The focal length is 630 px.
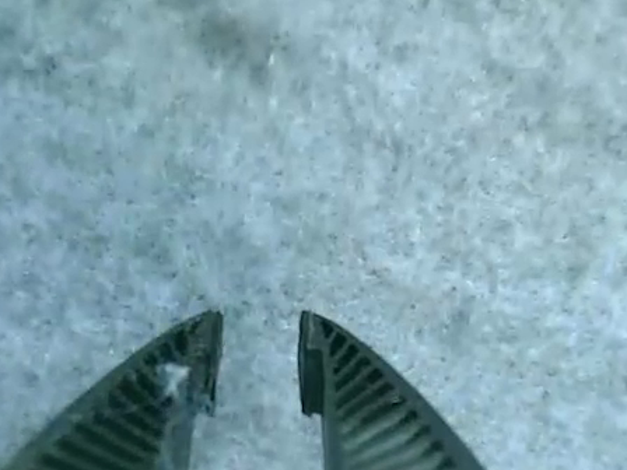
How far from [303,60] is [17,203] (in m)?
0.07

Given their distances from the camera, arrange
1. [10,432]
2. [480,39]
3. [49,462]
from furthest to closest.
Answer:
[480,39] → [10,432] → [49,462]

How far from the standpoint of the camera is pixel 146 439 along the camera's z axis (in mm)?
88

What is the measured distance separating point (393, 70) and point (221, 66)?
0.127 feet

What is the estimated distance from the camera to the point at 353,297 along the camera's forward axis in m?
0.14

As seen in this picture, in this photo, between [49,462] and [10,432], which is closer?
[49,462]

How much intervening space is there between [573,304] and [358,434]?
0.07 meters

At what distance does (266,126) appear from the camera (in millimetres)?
136

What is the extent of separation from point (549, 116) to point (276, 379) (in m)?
0.09

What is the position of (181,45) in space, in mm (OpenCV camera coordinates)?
(-28, -41, 134)

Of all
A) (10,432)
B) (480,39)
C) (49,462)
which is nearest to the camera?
(49,462)

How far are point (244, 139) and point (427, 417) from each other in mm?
68

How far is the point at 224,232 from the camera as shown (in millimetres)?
134

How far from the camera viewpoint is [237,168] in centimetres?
13.5

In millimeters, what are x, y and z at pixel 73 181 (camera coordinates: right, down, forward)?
(-50, -11, 129)

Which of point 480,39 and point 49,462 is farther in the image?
point 480,39

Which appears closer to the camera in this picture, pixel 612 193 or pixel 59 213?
pixel 59 213

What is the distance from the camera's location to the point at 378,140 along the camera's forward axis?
0.14 m

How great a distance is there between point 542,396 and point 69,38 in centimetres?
12.9

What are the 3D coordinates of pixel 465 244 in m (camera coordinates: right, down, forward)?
(0.034, 0.002, 0.143)

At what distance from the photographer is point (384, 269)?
13.9cm

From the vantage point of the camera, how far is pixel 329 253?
0.451ft

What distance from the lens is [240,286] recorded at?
13.4cm
